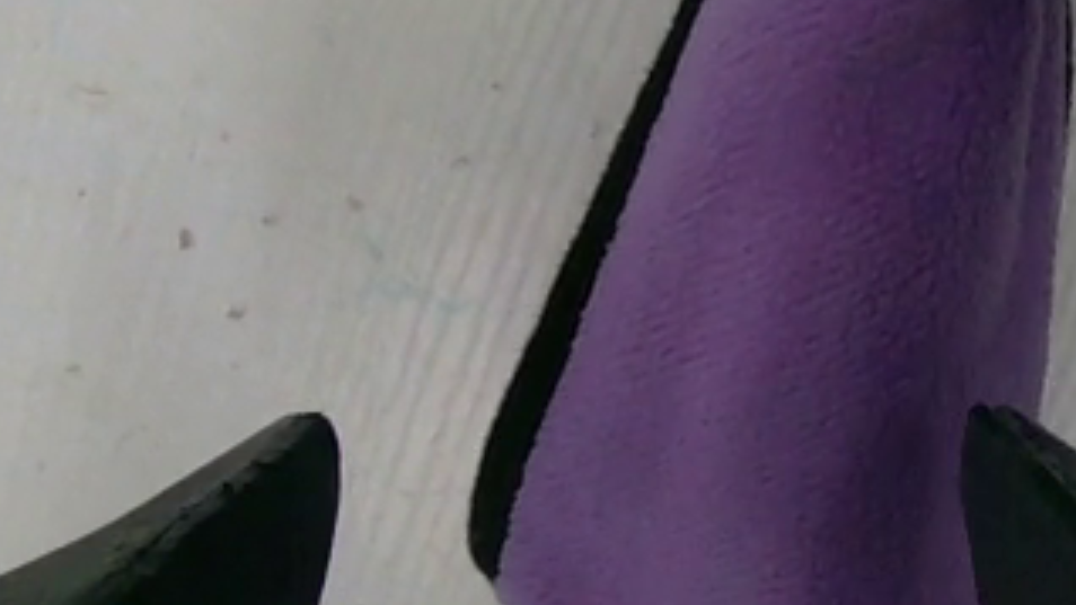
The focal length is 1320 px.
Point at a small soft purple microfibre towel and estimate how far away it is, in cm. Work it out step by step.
Pixel: (739, 566)
Endpoints: (594, 288), (1048, 338)
Size in the image = sqrt((1048 - 594)^2 + (338 - 288)^2) = 457 px
Actual size ≈ 6.6 cm
Depth = focal length * actual size / size in the image = 1320 * 6.6 / 457 = 19.1 cm
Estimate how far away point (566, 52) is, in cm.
21.9
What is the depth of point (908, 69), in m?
0.161
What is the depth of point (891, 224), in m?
0.164
